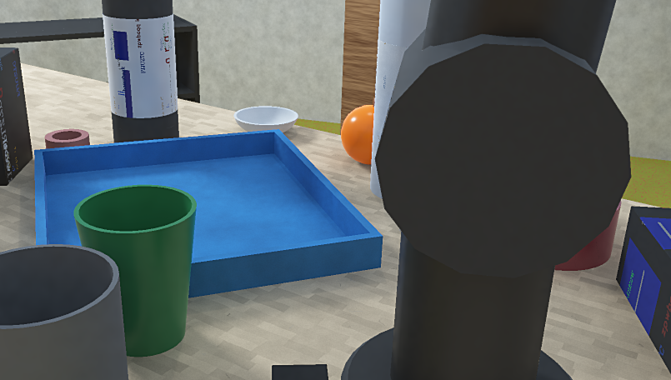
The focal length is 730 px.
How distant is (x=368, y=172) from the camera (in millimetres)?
803

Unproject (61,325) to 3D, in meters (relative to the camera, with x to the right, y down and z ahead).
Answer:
(-0.136, 0.067, 0.362)

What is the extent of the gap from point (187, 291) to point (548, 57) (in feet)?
0.97

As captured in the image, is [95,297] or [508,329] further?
[95,297]

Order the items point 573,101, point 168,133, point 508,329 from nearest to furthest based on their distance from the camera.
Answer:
point 573,101 < point 508,329 < point 168,133

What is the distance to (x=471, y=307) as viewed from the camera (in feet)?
1.14

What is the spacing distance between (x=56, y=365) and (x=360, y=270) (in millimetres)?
281

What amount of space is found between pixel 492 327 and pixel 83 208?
10.64 inches

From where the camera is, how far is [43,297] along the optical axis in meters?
0.44

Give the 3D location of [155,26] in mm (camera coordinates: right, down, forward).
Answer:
(-195, -177, 792)

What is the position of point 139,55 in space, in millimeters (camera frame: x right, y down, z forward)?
(-213, -146, 796)

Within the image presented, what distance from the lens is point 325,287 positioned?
570mm

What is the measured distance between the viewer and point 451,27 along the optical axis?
31.2 cm

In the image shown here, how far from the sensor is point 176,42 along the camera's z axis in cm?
234.1

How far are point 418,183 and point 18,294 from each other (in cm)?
26.5

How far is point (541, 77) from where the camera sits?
28.5 cm

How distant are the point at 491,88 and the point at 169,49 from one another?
59.4 centimetres

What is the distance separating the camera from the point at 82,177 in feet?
2.47

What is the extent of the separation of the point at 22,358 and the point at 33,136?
0.57 meters

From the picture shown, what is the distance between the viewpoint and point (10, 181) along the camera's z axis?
2.430 ft

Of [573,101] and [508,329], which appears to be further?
[508,329]

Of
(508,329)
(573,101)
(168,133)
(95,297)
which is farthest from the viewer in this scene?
(168,133)
